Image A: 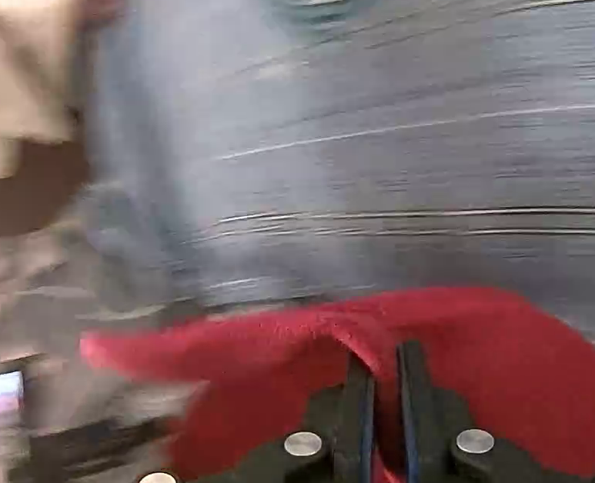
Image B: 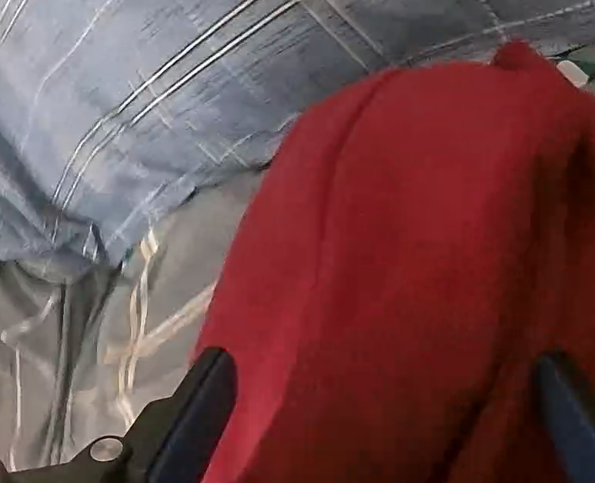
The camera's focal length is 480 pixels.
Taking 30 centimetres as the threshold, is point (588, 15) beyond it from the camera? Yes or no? no
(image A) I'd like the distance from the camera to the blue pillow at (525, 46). 26.8 centimetres
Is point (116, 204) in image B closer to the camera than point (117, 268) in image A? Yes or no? yes
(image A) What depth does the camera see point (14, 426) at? 30.3 centimetres
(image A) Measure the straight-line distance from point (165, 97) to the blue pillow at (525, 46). 43.5 centimetres
